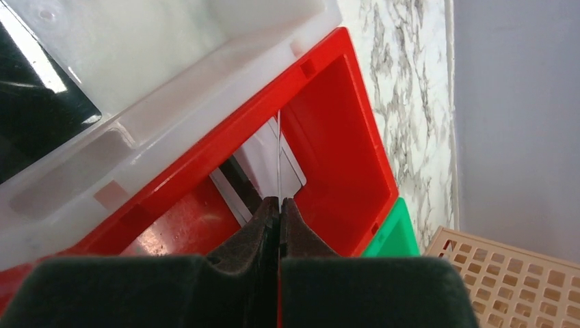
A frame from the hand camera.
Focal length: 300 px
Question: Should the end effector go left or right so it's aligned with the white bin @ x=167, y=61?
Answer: left

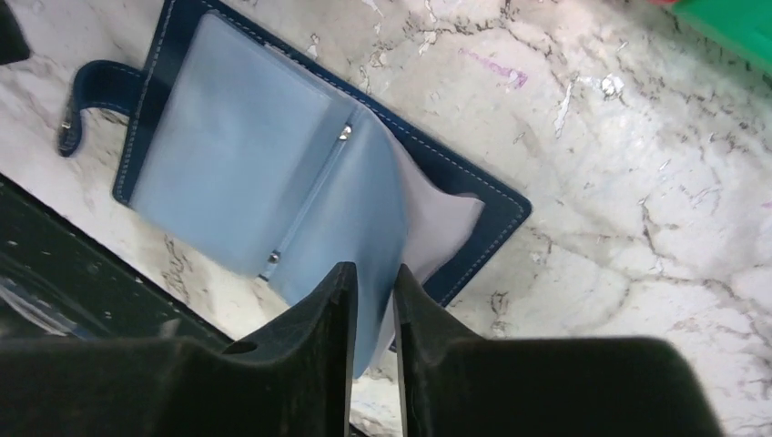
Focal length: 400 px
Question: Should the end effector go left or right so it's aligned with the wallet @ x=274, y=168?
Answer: left

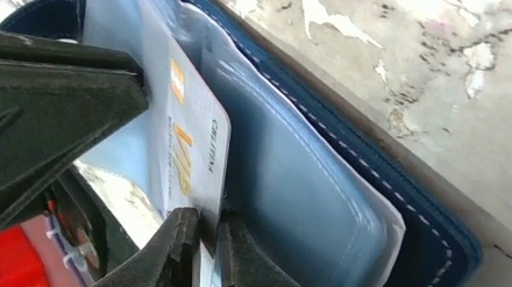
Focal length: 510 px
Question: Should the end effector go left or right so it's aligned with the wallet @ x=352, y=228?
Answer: right

